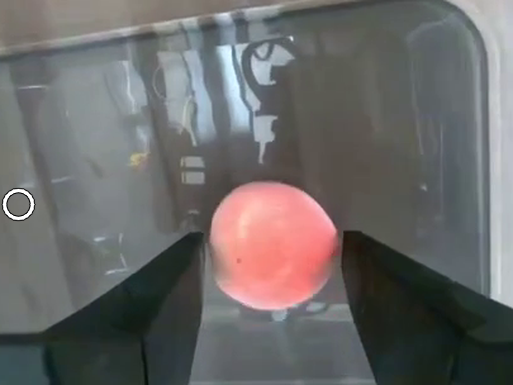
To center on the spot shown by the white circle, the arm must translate left.
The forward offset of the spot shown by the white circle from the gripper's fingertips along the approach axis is 31 mm.
